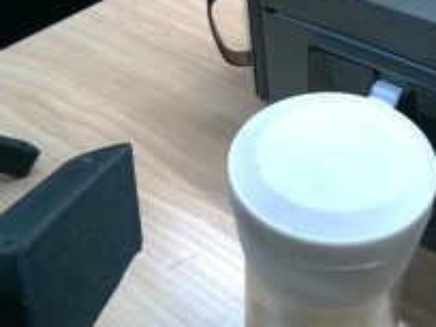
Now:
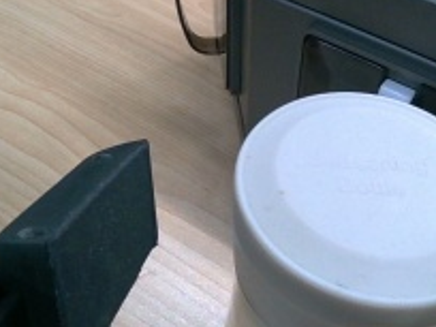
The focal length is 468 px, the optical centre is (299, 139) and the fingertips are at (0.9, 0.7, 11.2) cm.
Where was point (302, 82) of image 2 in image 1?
[311, 86]
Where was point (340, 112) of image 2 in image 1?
[313, 107]
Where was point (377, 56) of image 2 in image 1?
[369, 62]
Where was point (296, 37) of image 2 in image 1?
[302, 48]
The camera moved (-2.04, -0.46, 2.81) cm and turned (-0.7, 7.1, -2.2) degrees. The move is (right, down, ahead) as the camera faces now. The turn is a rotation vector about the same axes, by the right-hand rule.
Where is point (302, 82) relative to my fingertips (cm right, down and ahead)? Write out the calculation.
Match in image 1: (311, 86)
Lens distortion: small
Without the rotation = (311, 86) rotated by (0.7, -7.1, 2.2) degrees = (255, 79)
Disparity in x = 255 - 302 = -47 px
Pixels from centre = 255 - 299 = -44 px
Depth = (focal length · move right - pixels from centre · move ahead) / disparity = (468 · (-2.04) - (-44) · 2.81) / (-47) = (-954.72 - (-123.64)) / (-47) = -831.08 / (-47) = 17.7 cm
Right of the camera = (x - centre x) · depth / focal length = (302 - 299) · 17.7 / 468 = 0.1 cm
Down from the camera = (y - centre y) · depth / focal length = (82 - 139) · 17.7 / 468 = -2.2 cm
From the fingertips = (right, down, depth) - fingertips = (0.1, -2.2, 17.7) - (0.9, 0.7, 11.2) = (-0.8, -2.9, 6.5) cm
Between the fingers? no
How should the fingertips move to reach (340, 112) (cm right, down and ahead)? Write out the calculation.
Match in image 1: (313, 107)
Lens distortion: small
Without the rotation = (313, 107) rotated by (0.7, -7.1, 2.2) degrees = (256, 101)
Disparity in x = 256 - 340 = -84 px
Pixels from centre = 256 - 299 = -43 px
Depth = (focal length · move right - pixels from centre · move ahead) / disparity = (468 · (-2.04) - (-43) · 2.81) / (-84) = (-954.72 - (-120.83)) / (-84) = -833.89 / (-84) = 9.9 cm
Right of the camera = (x - centre x) · depth / focal length = (340 - 299) · 9.9 / 468 = 0.9 cm
Down from the camera = (y - centre y) · depth / focal length = (112 - 139) · 9.9 / 468 = -0.6 cm
From the fingertips = (right, down, depth) - fingertips = (0.9, -0.6, 9.9) - (0.9, 0.7, 11.2) = (0.0, -1.3, -1.3) cm
Between the fingers? maybe
